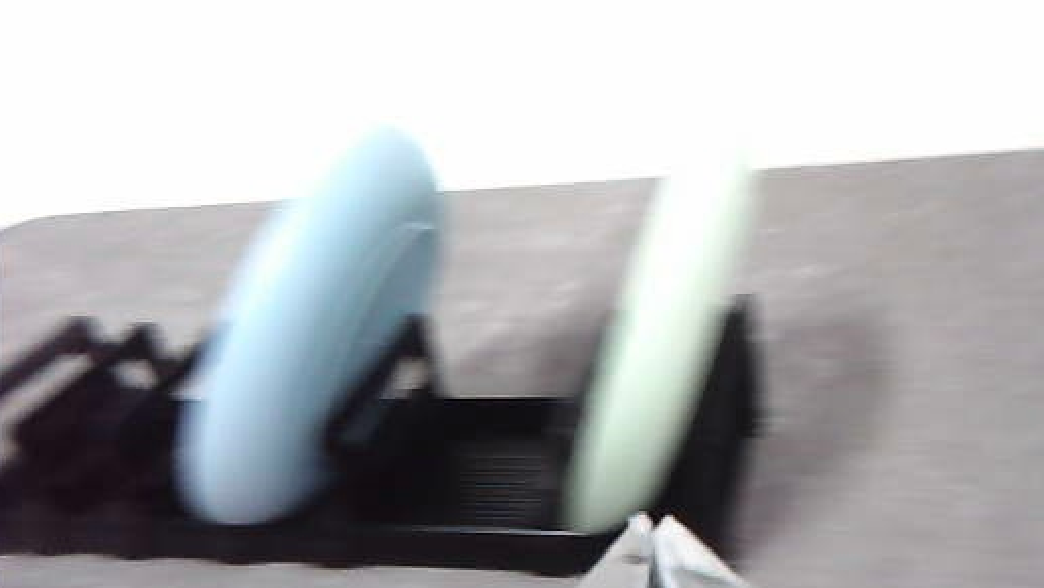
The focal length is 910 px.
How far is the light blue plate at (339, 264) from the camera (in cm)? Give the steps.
Physical size ≈ 17.5 cm
Opposite edges: (201, 513), (414, 147)
Size in the image = √((414 - 201)² + (513 - 147)²) = 423 px
Distance = focal length · physical size / size in the image = 910 · 17.5 / 423 = 37.6 cm
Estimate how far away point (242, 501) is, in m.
0.380
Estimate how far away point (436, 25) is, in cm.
78.0
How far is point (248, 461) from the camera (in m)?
0.359
